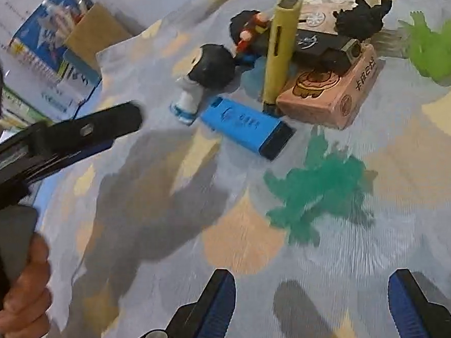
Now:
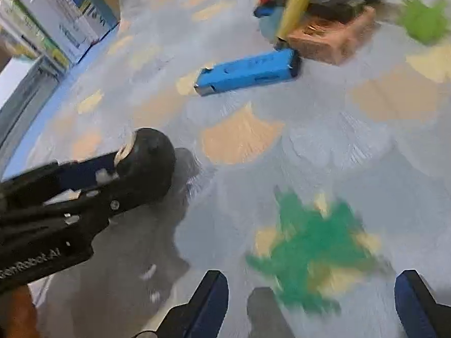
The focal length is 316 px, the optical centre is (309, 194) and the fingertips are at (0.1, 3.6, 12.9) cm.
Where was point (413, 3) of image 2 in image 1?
[417, 28]
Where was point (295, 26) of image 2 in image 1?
[282, 86]
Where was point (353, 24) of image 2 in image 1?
[351, 73]
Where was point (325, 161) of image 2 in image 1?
[343, 270]
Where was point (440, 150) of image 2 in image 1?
out of view
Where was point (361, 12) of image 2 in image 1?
[357, 54]
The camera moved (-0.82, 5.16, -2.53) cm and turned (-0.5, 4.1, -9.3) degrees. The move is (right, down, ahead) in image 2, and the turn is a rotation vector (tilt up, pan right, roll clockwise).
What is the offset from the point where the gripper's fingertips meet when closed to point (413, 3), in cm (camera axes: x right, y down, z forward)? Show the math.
In image 1: (417, 28)
Lens distortion: too large to triangulate
Estimated depth ≈ 19.1 cm
Right of the camera ≈ 7.6 cm
Down from the camera ≈ -14.0 cm
From the fingertips = (right, down, depth) - fingertips = (7.6, -14.0, 19.1) - (0.1, 3.6, 12.9) = (7.5, -17.6, 6.2) cm
Is that point where the fingertips would close? no
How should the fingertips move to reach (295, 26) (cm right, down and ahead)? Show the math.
In image 1: (282, 86)
Lens distortion: too large to triangulate
Estimated depth ≈ 20.3 cm
Right of the camera ≈ -1.0 cm
Down from the camera ≈ -12.1 cm
From the fingertips = (right, down, depth) - fingertips = (-1.0, -12.1, 20.3) - (0.1, 3.6, 12.9) = (-1.1, -15.7, 7.4) cm
Is that point where the fingertips would close? no
